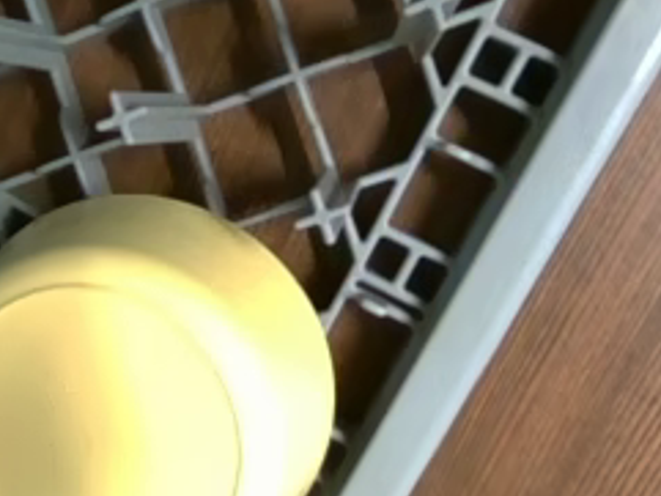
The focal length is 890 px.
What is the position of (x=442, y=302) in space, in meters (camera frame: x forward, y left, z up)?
(0.281, -0.032, -0.017)

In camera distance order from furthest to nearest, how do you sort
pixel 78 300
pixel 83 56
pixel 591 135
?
pixel 83 56 > pixel 591 135 > pixel 78 300

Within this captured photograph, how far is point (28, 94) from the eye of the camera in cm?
30.1

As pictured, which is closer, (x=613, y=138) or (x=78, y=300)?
(x=78, y=300)

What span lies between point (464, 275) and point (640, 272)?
64 millimetres

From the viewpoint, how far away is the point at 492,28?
0.279m

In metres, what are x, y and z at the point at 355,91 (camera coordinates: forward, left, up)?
(0.296, -0.007, 0.051)

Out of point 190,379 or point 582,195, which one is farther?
point 582,195

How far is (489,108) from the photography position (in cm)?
28.6

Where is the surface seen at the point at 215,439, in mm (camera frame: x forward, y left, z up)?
(216, 28, -47)

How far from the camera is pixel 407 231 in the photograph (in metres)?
0.292

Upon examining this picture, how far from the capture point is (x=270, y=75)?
298 mm

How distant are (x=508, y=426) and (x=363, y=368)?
2.04 inches

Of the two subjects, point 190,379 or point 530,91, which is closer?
point 190,379

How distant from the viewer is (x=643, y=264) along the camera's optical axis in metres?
0.302

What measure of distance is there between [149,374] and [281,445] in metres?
0.039

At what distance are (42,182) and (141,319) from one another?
0.364 ft

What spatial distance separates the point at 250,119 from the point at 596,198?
0.369 feet

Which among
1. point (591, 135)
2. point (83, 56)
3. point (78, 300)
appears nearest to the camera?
point (78, 300)

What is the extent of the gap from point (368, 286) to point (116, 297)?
0.101 meters

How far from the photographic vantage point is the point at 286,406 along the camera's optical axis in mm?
230

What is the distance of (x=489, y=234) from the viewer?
0.273 meters

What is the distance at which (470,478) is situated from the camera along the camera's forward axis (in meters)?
0.315
